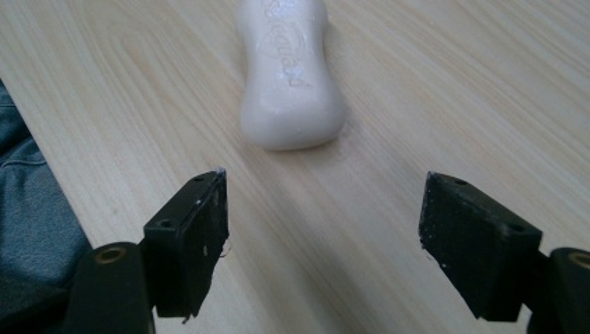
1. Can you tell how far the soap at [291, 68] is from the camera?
14.0 cm
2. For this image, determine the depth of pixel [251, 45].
14.9 cm
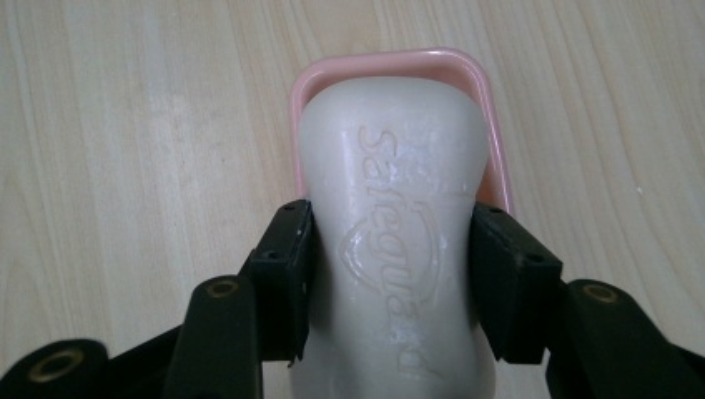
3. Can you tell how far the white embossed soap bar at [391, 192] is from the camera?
6.9 cm
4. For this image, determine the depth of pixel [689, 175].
17.7 cm
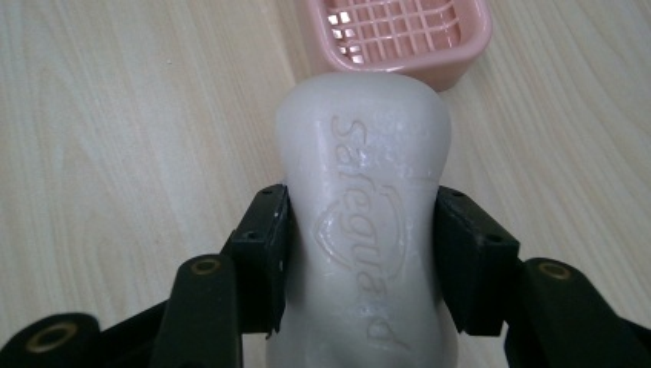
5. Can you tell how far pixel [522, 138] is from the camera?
18.4 cm
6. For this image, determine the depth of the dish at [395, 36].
16.8 cm
